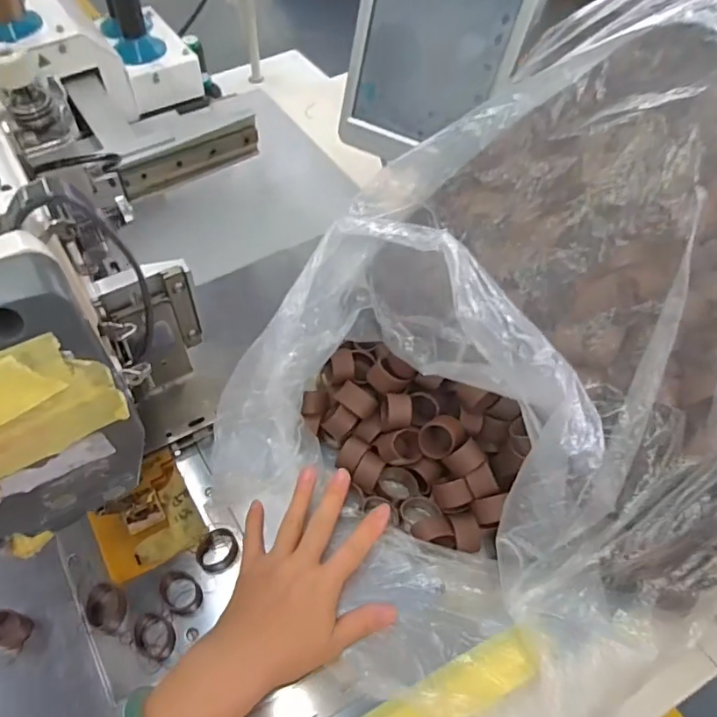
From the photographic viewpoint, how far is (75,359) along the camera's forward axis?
198 mm

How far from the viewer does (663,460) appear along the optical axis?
351mm

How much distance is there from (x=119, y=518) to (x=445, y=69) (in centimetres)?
46.9

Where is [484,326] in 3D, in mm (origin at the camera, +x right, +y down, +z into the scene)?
(64, -12, 294)

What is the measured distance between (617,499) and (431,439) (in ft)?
0.417

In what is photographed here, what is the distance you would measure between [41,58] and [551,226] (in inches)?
23.70

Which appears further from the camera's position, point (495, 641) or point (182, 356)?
point (182, 356)

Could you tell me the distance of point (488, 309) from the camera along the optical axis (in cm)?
29.8

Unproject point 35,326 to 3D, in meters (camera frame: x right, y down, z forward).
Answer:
(-0.120, -0.010, 0.183)

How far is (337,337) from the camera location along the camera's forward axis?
0.389 meters

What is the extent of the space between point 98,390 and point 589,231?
30.0 centimetres

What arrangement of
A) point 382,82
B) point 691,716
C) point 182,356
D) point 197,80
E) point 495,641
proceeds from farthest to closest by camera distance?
point 691,716 → point 197,80 → point 382,82 → point 182,356 → point 495,641

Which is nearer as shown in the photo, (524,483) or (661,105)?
(524,483)

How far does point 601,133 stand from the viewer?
13.80 inches

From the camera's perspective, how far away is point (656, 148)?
0.337 m

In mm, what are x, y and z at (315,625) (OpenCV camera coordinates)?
(-29, 176, 310)

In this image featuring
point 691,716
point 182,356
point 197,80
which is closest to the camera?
point 182,356

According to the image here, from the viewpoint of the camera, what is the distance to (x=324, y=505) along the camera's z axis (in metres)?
0.375

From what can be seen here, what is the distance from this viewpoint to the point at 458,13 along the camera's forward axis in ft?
1.608

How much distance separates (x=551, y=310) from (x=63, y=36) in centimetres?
62.3

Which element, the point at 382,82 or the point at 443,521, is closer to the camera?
the point at 443,521

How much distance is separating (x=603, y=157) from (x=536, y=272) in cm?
7.0

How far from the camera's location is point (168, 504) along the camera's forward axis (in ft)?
1.263
